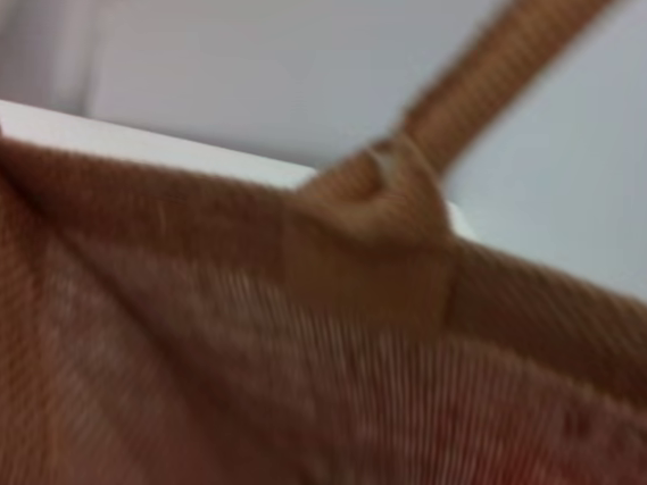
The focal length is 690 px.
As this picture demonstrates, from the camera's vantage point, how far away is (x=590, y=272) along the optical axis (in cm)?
51.9

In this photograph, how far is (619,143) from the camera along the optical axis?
0.51 meters

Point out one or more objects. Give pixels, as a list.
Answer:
- woven inner wall (254,353)
- strap (503,57)

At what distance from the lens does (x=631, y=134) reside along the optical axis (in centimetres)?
50.3

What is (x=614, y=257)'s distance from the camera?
499 millimetres

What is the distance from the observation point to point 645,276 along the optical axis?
467 mm

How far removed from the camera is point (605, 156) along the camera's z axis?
526 mm

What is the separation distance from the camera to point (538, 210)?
593 millimetres

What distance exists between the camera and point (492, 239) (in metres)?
0.65
